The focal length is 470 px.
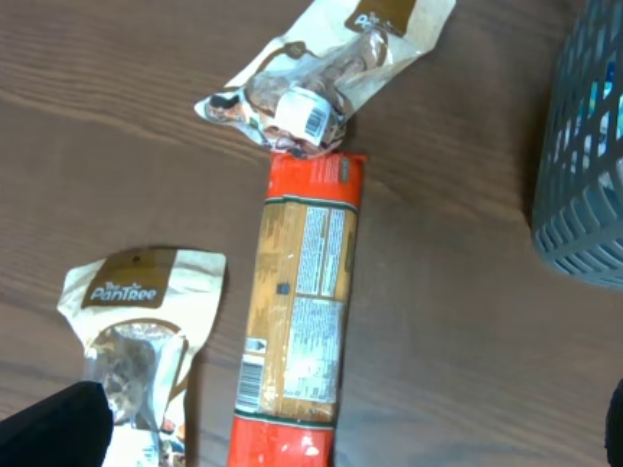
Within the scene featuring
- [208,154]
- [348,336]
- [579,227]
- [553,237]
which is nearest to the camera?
[579,227]

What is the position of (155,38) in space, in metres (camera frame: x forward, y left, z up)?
(0.500, 0.163, 0.205)

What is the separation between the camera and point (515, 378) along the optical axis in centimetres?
38.7

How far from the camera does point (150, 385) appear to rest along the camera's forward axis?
1.272 ft

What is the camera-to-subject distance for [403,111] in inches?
17.80

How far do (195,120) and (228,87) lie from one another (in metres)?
0.05

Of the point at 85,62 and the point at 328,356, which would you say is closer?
the point at 328,356

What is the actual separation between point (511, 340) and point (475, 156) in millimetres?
171

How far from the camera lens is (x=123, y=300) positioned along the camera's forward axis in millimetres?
394

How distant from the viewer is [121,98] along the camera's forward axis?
0.49 metres

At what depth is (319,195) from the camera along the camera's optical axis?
1.317 ft

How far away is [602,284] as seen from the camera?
38.3cm

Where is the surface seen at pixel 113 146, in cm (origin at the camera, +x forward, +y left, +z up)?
(47.6, 19.7, 8.7)

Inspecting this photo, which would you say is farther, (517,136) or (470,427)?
(517,136)

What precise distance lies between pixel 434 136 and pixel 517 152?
0.08 meters

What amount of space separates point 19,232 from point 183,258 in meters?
0.17

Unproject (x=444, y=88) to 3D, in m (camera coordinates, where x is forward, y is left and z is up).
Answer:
(0.453, -0.130, 0.141)

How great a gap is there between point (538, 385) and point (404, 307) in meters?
0.13

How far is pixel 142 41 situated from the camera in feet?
1.64

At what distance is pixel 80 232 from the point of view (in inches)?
18.06

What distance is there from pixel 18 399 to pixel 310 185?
0.33 meters

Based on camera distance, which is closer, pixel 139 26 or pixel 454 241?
pixel 454 241

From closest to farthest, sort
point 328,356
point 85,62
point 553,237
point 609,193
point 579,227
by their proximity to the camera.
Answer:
point 609,193
point 579,227
point 553,237
point 328,356
point 85,62
